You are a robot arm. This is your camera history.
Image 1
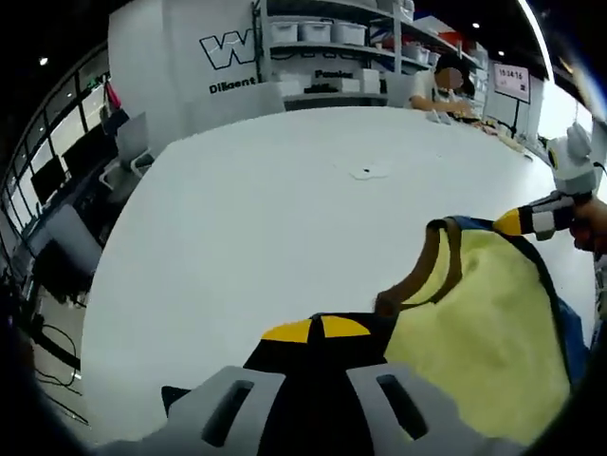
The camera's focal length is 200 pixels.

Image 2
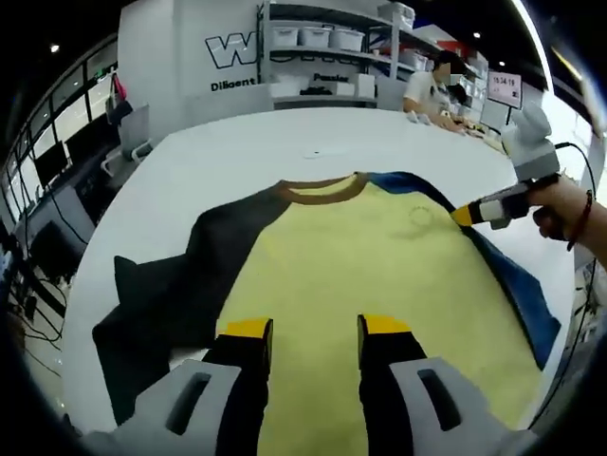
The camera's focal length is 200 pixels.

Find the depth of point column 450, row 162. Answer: 41 cm.
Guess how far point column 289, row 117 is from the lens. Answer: 68 cm.
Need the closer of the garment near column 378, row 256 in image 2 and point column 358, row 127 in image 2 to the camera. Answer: The garment near column 378, row 256 in image 2.
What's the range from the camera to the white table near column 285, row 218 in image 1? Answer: 24 cm.
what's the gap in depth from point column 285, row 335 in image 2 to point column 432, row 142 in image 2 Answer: 41 cm.
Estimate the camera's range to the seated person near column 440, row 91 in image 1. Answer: 93 cm.
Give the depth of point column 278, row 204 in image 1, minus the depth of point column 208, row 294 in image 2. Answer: 11 cm.
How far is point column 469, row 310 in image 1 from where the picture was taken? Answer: 11 cm.
